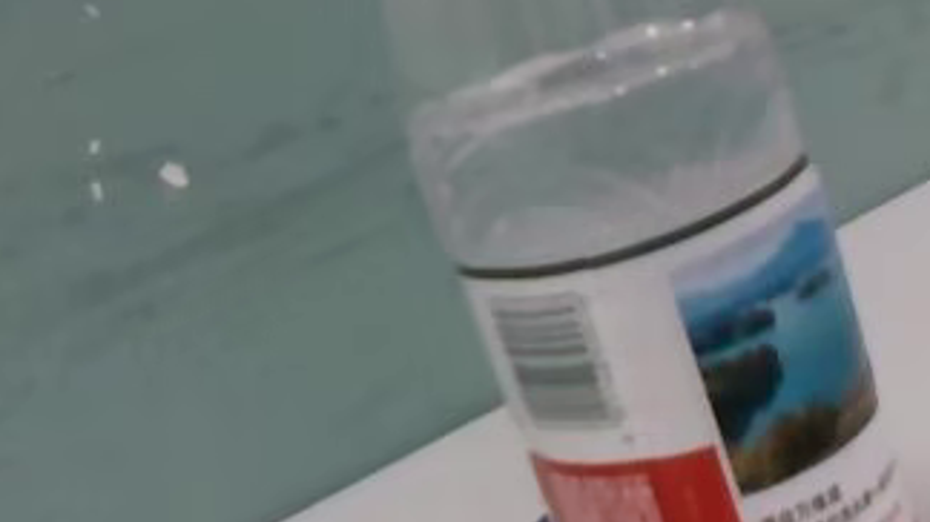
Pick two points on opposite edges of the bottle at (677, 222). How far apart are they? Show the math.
Real size ~ 6.0 cm
Edges: (470, 293), (815, 176)
Apparent size = sqrt((815 - 470)**2 + (293 - 176)**2) = 364 px
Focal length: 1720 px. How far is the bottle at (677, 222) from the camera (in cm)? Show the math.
Distance from the camera = focal length * real size / apparent size = 1720 * 6.0 / 364 = 28.4 cm
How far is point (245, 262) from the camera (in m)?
0.578
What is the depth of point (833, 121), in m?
0.678
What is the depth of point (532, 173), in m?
0.281
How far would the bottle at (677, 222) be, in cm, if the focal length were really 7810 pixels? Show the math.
Distance from the camera = focal length * real size / apparent size = 7810 * 6.0 / 364 = 128.7 cm
